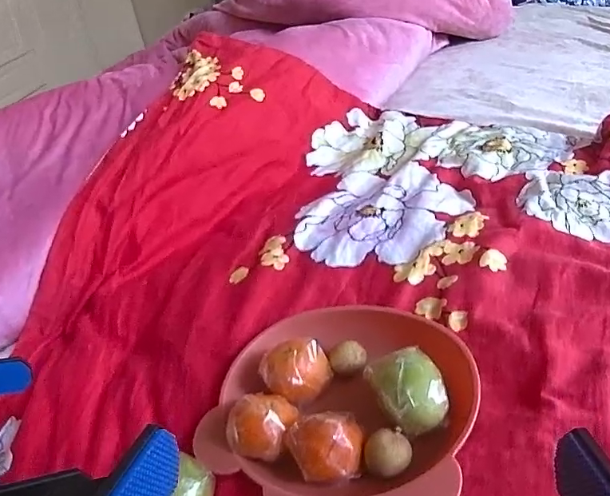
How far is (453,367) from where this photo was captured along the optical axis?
26.4 centimetres

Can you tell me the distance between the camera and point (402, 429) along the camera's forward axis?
242 millimetres

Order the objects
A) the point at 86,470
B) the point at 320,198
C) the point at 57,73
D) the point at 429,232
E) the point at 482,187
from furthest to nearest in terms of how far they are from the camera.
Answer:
1. the point at 57,73
2. the point at 320,198
3. the point at 482,187
4. the point at 429,232
5. the point at 86,470

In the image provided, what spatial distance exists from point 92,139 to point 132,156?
0.070m

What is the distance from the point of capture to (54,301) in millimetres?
436

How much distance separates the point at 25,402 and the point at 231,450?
0.221m

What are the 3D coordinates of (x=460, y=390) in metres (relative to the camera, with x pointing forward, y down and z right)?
(0.251, 0.077, 0.084)

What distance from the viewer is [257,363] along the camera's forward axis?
315 millimetres

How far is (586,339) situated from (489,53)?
2.634 ft

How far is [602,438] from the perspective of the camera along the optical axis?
20.7cm

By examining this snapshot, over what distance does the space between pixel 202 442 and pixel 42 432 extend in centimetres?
13.5

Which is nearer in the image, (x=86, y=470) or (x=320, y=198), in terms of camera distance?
(x=86, y=470)

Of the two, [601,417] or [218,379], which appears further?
[218,379]

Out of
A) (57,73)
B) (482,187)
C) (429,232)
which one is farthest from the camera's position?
(57,73)

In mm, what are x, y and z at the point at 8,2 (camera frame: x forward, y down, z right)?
(1895, -1247, -1507)

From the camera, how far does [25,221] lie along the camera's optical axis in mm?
441

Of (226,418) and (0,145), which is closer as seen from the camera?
(226,418)

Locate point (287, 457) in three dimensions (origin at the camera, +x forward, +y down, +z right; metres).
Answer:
(0.257, 0.116, -0.012)

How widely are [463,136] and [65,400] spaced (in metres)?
0.484

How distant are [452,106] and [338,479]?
0.571 m

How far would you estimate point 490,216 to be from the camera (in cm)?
38.9

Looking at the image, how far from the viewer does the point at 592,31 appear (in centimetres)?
99.7

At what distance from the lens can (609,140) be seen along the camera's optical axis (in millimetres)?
429
